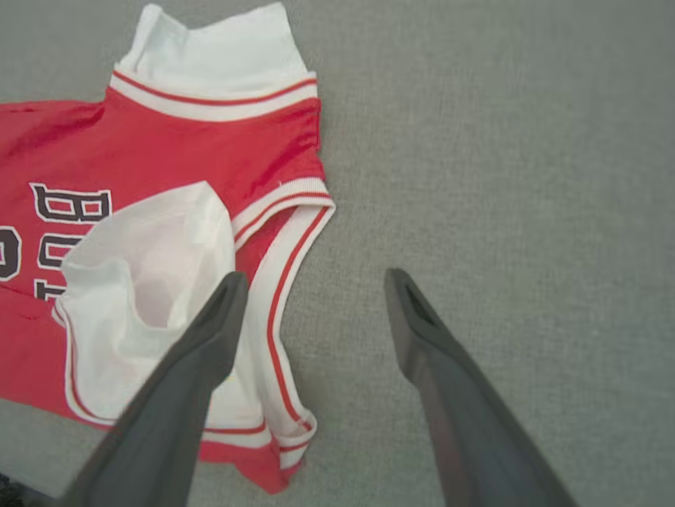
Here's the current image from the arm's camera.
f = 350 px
Estimate the real-world distance between the jersey @ column 63, row 177 and point column 361, row 163.
A: 12.8 cm
B: 20.7 cm
C: 33.5 cm
D: 54.1 cm
Answer:
B
Does the jersey @ column 63, row 177 lie beyond 17 cm of the camera?
A: Yes
B: No
Answer:
A
Give an estimate of the distance between point column 205, row 146 and point column 410, row 415.
A: 8.9 cm
B: 19.4 cm
Answer:
B
How far is point column 410, row 415 from me, looking through this camera?
A: 17.7 cm
B: 8.1 cm
C: 3.7 cm
D: 1.7 cm
Answer:
A
Which object has the greater depth, point column 361, row 163 or point column 502, row 353?
A: point column 502, row 353
B: point column 361, row 163
Answer:
B
